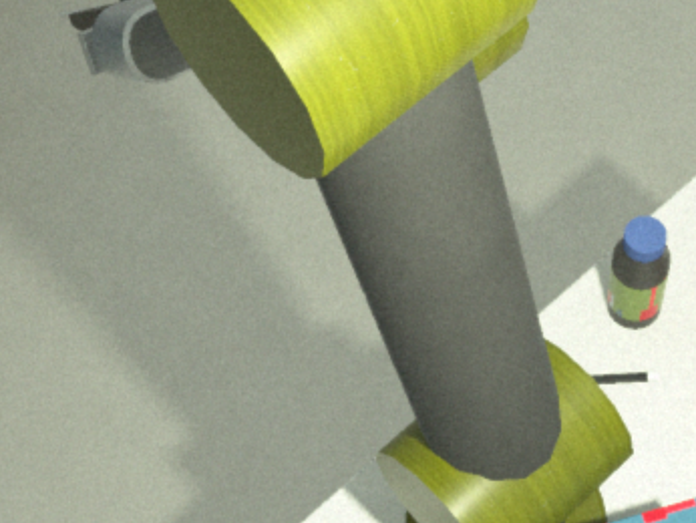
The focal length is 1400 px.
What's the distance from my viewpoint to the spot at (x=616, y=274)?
Somewhere near 99 centimeters.
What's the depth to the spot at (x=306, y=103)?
I'd estimate 51 centimeters.
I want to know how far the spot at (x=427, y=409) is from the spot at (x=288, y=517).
I'd say 126 centimeters.
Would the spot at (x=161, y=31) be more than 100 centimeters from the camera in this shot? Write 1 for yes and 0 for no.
0
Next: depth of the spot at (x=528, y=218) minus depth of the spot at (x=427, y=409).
It's 142 centimeters farther away.
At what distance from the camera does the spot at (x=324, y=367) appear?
It's roughly 207 centimeters from the lens.
